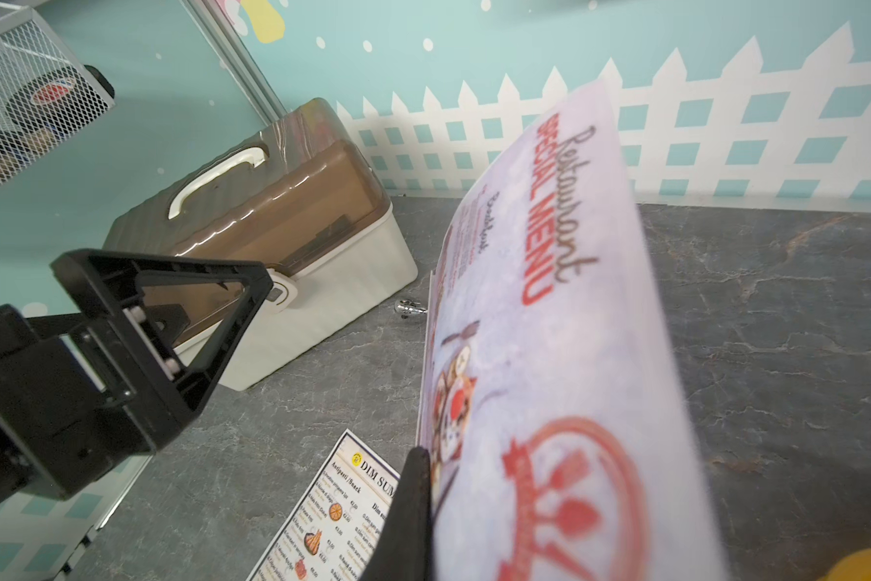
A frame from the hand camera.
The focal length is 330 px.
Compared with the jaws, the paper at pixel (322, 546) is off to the left.
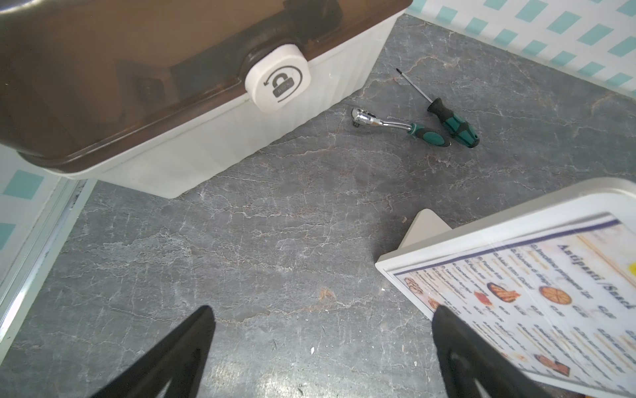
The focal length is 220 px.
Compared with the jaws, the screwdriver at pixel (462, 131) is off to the right.
